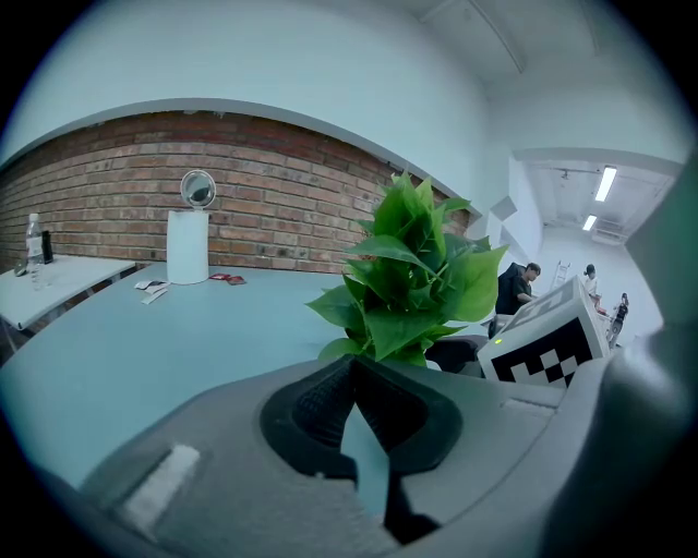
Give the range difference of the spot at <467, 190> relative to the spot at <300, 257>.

22.6 cm.

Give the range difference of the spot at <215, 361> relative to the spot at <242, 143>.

-30.8 cm.

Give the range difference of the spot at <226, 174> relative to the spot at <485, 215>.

-61.9 cm.

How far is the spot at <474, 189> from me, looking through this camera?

101.9 cm.

